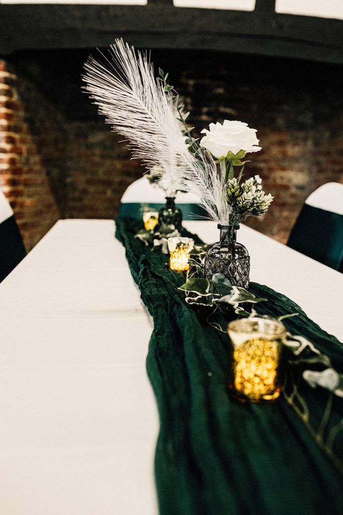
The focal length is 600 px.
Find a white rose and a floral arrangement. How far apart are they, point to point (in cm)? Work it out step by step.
White rose: at (229, 138), depth ≈ 81.1 cm
Floral arrangement: at (174, 137), depth ≈ 89.6 cm
Offset across the image ≈ 7.6 cm
Depth offset = 89.6 − 81.1 = 8.5 cm
Straight-line distance = √(offset across the image² + depth offset²) = √(7.6² + 8.5²) = 11.4 cm
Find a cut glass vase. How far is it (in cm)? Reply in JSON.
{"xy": [228, 258], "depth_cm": 88.3}
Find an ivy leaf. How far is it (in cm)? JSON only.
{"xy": [240, 297], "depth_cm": 77.8}
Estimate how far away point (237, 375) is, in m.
0.62
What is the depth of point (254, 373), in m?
0.61
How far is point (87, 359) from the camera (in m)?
0.71
